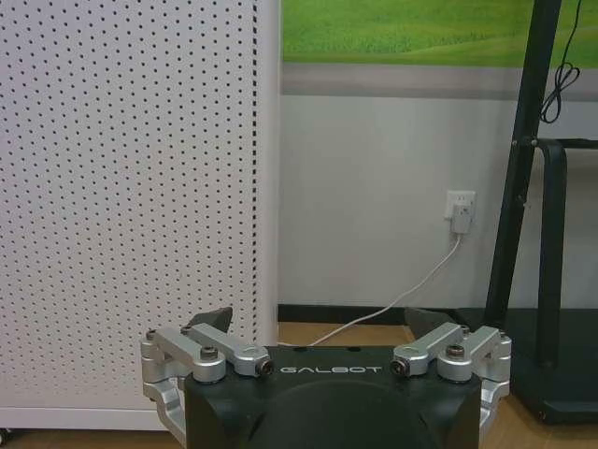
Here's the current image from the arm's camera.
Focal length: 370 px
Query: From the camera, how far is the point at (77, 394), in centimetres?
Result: 63.8 centimetres
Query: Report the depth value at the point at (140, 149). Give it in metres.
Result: 0.542 metres
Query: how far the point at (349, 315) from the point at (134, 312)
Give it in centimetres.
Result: 72.9 centimetres
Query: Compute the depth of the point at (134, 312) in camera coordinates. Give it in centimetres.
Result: 60.2 centimetres
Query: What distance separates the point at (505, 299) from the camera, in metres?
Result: 1.014 metres
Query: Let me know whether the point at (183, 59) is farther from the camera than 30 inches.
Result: nope
